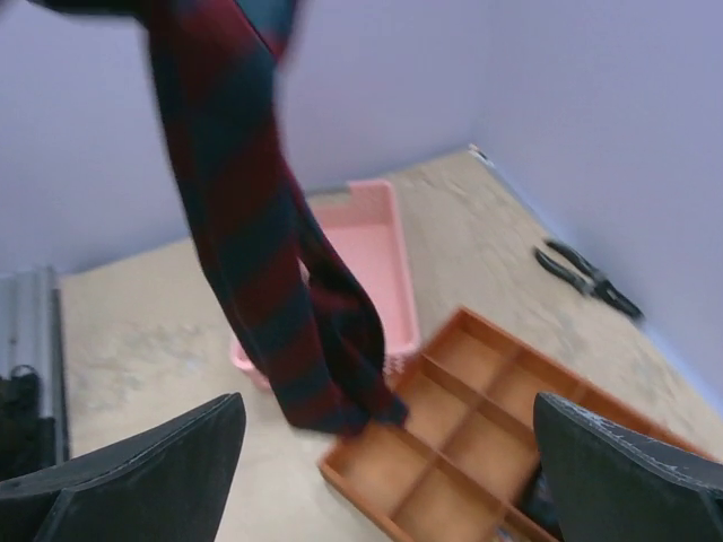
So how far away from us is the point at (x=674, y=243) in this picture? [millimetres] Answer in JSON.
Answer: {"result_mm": 554}
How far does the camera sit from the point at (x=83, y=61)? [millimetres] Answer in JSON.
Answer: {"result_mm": 599}
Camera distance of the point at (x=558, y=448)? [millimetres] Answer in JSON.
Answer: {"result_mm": 115}
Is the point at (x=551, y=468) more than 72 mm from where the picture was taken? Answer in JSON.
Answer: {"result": true}
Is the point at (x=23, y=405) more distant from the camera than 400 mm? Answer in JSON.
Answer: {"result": true}
